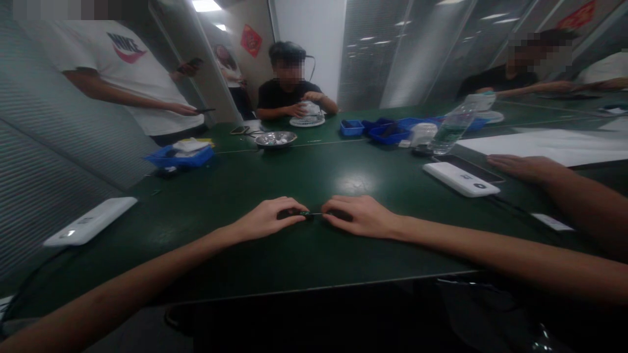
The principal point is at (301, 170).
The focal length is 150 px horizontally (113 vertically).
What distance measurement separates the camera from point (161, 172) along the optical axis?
0.580 metres

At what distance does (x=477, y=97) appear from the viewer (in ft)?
1.427

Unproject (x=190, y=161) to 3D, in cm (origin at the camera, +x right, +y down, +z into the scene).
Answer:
(-43.6, -4.7, 59.8)

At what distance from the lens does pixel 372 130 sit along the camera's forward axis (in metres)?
0.692

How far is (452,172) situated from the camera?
41.0 cm

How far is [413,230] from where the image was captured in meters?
0.250

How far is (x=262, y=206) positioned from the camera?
29.2 centimetres

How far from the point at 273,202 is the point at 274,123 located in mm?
867

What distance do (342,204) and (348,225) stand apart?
48mm

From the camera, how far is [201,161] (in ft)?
1.983

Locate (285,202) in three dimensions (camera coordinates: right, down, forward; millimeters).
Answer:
(-33, 88, 314)

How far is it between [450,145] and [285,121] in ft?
2.702

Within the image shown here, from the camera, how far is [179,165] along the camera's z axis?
1.955 ft

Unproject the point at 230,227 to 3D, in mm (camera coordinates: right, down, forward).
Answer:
(-126, 135, 269)

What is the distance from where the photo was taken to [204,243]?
24.8cm

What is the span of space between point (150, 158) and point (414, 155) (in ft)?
3.357
